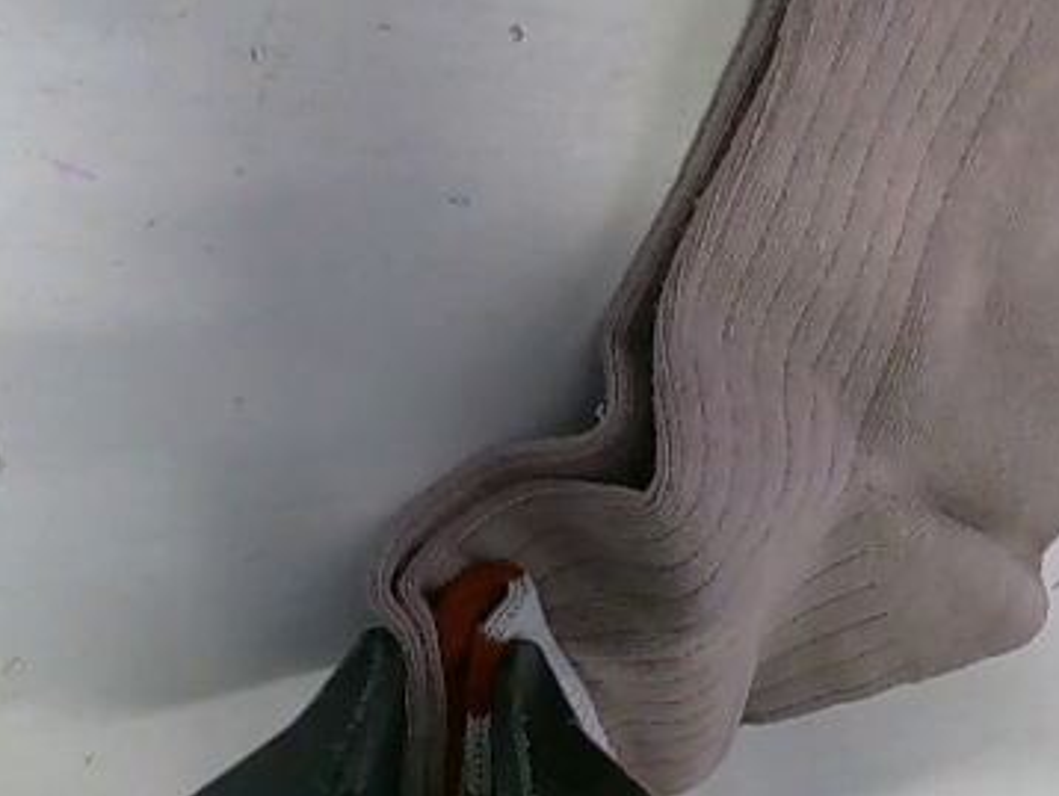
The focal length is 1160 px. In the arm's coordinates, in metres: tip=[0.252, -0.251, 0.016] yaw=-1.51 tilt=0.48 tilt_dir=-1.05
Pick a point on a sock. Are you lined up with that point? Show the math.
Sock: at (1024, 10)
Spot straight below the gripper: (458, 659)
Gap right in the picture ≈ 0.072 m
Gap up in the picture ≈ 0.072 m
Picture right, in the arm's axes = (cos(yaw), sin(yaw)) = (cos(-1.51), sin(-1.51)) = (0.061, -0.998)
Picture up, in the arm's axes = (-sin(yaw), cos(yaw)) = (0.998, 0.061)
Move = gap right × picture right + gap up × picture up = 0.072 × (0.061, -0.998) + 0.072 × (0.998, 0.061) = (0.076, -0.067) m
Goal = tip + move = (0.252, -0.251) + (0.076, -0.067) = (0.328, -0.318) m
Distance to move = √(0.076² + (-0.067)²) = 0.101 m
Lined up (within 0.02 m)? 0.101 ≥ 0.02, so no
